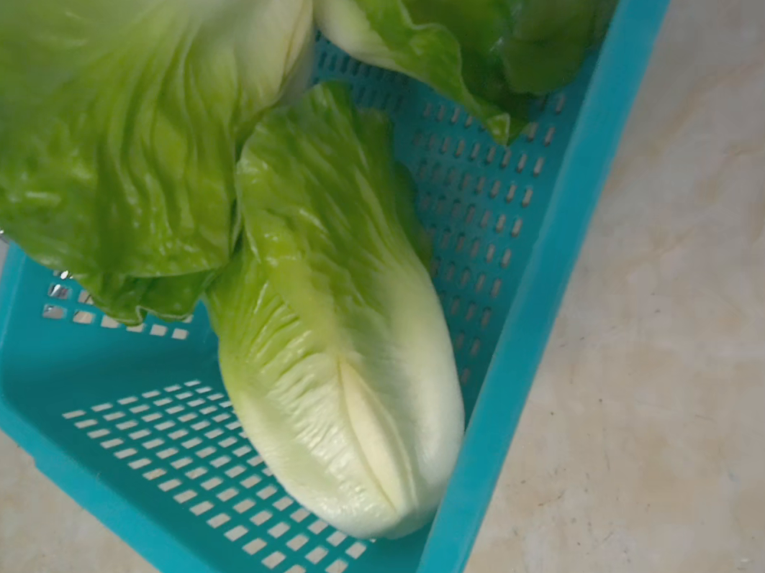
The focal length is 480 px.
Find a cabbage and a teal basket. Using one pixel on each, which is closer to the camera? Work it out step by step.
Cabbage: pixel (337, 361), depth ≈ 18.2 cm
Teal basket: pixel (107, 397), depth ≈ 24.6 cm
Compare the depths: 18.2 < 24.6
Closer: cabbage
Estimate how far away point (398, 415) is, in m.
0.185
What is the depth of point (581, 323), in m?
0.229
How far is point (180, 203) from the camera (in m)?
0.183
